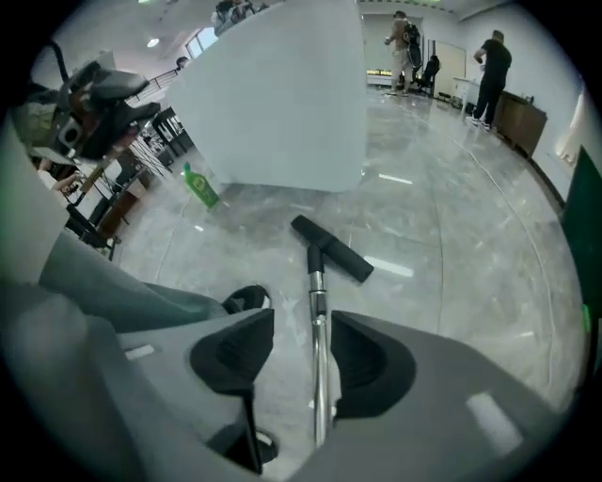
viewer distance to the point at (324, 314): 0.28 m
the point at (316, 259) depth: 0.32 m
farther target (the point at (310, 245), the point at (317, 284)): the point at (310, 245)
